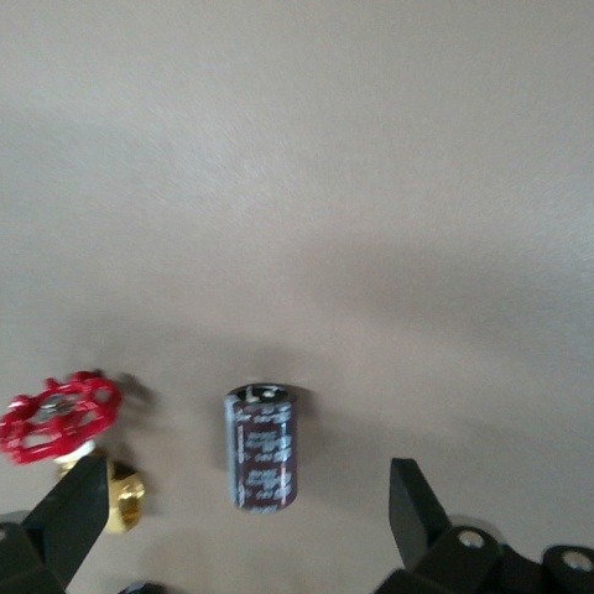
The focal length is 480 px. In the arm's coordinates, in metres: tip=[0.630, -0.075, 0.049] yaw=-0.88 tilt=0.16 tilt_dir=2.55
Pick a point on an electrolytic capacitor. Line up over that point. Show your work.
Electrolytic capacitor: at (261, 448)
Spot straight below the gripper: (264, 447)
Gap right in the picture ≈ -0.001 m
Gap up in the picture ≈ 0.000 m
Picture right, in the arm's axes = (cos(yaw), sin(yaw)) = (cos(-0.88), sin(-0.88)) = (0.637, -0.771)
Picture up, in the arm's axes = (-sin(yaw), cos(yaw)) = (0.771, 0.637)
Move = gap right · picture right + gap up · picture up = -0.001 · (0.637, -0.771) + 0.000 · (0.771, 0.637) = (-0.001, 0.001) m
New position = tip + move = (0.630, -0.075) + (-0.001, 0.001) = (0.629, -0.074) m
Length of the move = √((-0.001)² + 0.001²) = 0.001 m
Lined up before the move (within 0.02 m)? 0.001 < 0.02, so yes
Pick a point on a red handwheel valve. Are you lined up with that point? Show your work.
Red handwheel valve: at (64, 427)
Spot straight below the gripper: (264, 447)
Gap right in the picture ≈ -0.078 m
Gap up in the picture ≈ 0.010 m
Picture right, in the arm's axes = (cos(yaw), sin(yaw)) = (cos(-0.88), sin(-0.88)) = (0.637, -0.771)
Picture up, in the arm's axes = (-sin(yaw), cos(yaw)) = (0.771, 0.637)
Move = gap right · picture right + gap up · picture up = -0.078 · (0.637, -0.771) + 0.010 · (0.771, 0.637) = (-0.042, 0.067) m
New position = tip + move = (0.630, -0.075) + (-0.042, 0.067) = (0.588, -0.008) m
Length of the move = √((-0.042)² + 0.067²) = 0.079 m
Lined up (within 0.02 m)? 0.079 ≥ 0.02, so no
